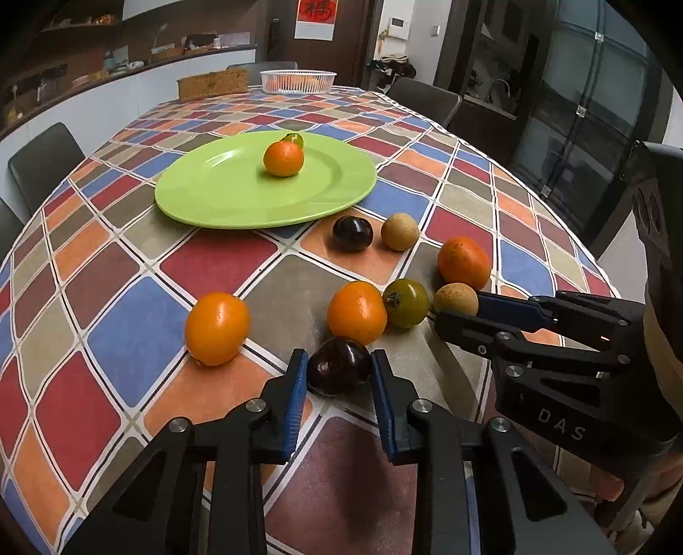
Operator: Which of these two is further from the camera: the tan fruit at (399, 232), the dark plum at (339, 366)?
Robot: The tan fruit.
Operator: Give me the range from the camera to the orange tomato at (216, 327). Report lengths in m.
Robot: 0.110 metres.
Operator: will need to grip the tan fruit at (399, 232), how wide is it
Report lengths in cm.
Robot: 2.8 centimetres.
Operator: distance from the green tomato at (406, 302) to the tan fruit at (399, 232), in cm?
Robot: 6.5 centimetres.
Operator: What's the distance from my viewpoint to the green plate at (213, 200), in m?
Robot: 0.204 metres.
